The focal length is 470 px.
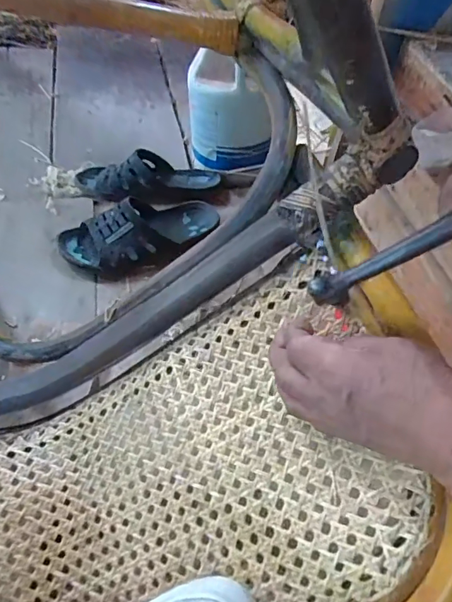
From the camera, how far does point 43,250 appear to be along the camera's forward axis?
702 millimetres

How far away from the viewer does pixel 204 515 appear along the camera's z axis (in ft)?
1.143

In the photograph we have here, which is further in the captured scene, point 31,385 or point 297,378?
point 31,385

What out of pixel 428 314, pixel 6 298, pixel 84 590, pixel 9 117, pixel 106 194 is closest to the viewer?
pixel 84 590

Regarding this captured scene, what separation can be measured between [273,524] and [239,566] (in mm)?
38

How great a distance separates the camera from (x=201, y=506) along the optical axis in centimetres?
35.2

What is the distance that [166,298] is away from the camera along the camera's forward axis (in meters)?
0.400

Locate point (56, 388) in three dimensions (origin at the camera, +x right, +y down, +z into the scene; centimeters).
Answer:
(-15.6, 8.1, 43.0)

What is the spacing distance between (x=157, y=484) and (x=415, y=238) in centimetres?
26.5

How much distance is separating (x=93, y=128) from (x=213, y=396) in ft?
2.497

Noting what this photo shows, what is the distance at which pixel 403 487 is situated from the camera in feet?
0.958

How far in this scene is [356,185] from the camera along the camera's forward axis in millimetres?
346

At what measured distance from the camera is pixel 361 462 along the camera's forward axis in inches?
12.26

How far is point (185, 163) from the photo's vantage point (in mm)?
896

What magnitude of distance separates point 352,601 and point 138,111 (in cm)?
96.2

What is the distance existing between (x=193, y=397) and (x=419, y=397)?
0.189m

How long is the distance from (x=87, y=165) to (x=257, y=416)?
0.649 m

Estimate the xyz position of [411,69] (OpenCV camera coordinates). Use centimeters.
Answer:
(22.5, -28.1, 56.5)

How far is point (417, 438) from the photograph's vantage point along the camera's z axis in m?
0.248

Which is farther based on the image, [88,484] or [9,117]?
[9,117]

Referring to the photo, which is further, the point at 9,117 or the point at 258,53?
the point at 9,117

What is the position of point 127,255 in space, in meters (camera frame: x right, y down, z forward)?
(-0.143, -0.066, 0.677)

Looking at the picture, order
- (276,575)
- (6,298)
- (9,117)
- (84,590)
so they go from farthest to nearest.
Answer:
(9,117) → (6,298) → (84,590) → (276,575)
